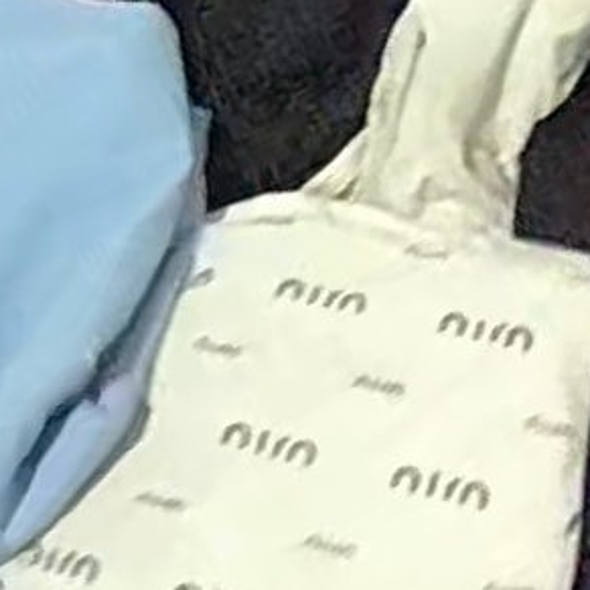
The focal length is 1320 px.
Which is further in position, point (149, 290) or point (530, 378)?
point (149, 290)

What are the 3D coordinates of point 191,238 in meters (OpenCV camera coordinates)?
(-0.040, -0.022, 0.505)

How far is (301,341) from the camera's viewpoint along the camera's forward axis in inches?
18.22

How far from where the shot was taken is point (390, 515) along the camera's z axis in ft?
1.425

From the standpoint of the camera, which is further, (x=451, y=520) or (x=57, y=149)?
(x=57, y=149)

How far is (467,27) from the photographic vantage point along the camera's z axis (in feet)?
1.678

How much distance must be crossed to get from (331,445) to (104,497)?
8.0 cm

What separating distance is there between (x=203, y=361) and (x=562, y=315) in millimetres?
126

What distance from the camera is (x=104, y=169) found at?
1.665 feet

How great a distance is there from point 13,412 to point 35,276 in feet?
0.170

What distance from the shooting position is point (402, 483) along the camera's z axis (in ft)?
1.436

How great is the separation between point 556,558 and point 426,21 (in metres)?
0.222

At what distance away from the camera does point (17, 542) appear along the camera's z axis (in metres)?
0.460

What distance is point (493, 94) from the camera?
50.5cm

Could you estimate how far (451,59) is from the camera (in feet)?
1.691

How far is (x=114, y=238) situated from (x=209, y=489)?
0.108 metres

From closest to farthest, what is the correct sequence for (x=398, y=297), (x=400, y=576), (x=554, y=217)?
1. (x=400, y=576)
2. (x=398, y=297)
3. (x=554, y=217)

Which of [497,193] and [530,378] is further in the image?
[497,193]

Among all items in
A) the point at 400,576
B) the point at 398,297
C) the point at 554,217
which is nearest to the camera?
the point at 400,576

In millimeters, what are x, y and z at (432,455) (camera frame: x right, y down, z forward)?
(46, 53, 439)

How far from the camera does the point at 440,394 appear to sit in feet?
1.468

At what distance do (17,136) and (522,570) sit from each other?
0.254 metres

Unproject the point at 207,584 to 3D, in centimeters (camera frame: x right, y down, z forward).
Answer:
(-2.8, 9.5, 43.4)
